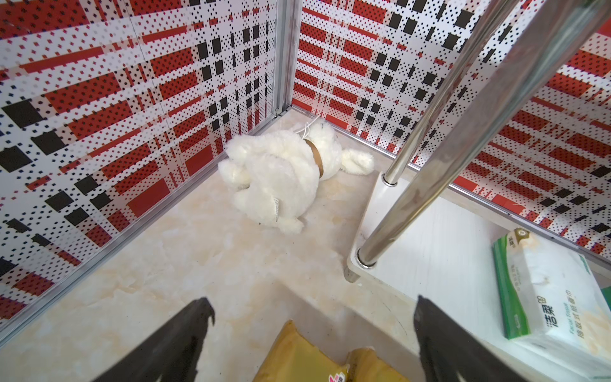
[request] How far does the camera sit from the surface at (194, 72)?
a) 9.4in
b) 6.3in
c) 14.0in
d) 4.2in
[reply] c
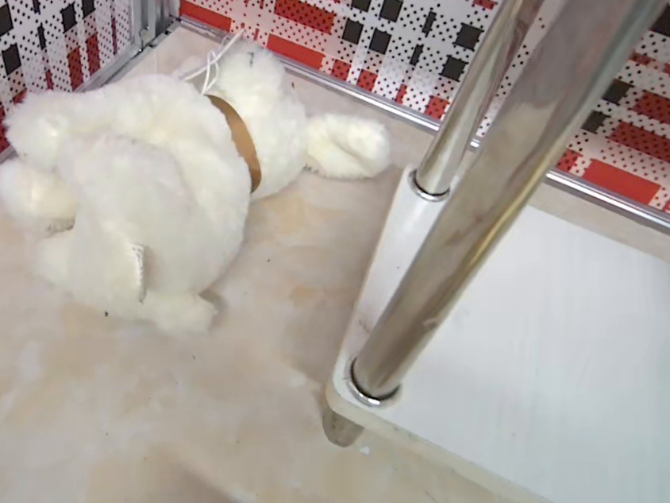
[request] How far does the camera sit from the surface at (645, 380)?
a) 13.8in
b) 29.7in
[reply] a
